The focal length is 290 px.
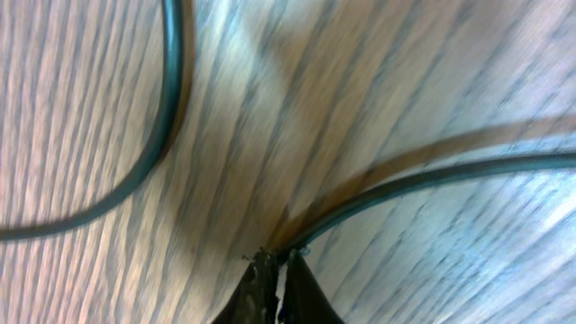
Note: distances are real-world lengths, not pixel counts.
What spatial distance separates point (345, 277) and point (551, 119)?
76mm

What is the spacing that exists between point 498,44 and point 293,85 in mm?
52

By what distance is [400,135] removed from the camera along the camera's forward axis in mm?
83

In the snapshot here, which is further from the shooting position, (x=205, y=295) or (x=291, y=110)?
(x=205, y=295)

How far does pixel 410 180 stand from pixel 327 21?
0.166ft

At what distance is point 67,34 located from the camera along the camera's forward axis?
8.5cm

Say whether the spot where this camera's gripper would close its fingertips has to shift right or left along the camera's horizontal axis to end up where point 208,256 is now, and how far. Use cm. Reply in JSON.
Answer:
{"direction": "left", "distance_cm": 2.8}

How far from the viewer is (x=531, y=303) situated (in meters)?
0.096

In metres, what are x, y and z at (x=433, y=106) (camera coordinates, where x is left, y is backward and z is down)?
(-0.040, -0.079, -0.015)

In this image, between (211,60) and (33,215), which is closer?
(211,60)

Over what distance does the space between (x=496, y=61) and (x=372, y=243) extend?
2.45 inches

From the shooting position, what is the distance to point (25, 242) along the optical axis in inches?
4.59

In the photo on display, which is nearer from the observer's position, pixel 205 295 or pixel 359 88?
pixel 359 88

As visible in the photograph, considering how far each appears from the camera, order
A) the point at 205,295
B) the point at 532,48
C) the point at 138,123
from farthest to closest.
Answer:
the point at 205,295 → the point at 138,123 → the point at 532,48

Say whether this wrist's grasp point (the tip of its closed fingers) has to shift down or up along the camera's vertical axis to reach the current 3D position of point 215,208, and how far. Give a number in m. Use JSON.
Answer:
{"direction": "up", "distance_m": 0.019}

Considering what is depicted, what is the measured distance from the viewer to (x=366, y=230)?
0.095m

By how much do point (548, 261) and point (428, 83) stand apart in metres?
0.069

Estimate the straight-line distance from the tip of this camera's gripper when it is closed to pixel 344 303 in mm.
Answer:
30

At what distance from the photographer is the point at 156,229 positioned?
105 millimetres

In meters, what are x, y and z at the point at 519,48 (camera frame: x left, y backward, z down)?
(-0.058, -0.072, -0.028)

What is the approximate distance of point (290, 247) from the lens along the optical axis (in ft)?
0.324

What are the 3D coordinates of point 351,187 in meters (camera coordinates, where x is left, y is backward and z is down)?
(-0.020, -0.090, 0.008)

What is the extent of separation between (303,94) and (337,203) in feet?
0.118

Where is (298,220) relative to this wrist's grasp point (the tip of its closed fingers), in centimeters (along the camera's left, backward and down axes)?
(-0.4, -0.2, -1.5)

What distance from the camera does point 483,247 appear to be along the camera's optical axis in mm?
91

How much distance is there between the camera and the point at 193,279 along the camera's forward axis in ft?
0.366

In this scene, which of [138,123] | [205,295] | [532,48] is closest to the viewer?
[532,48]
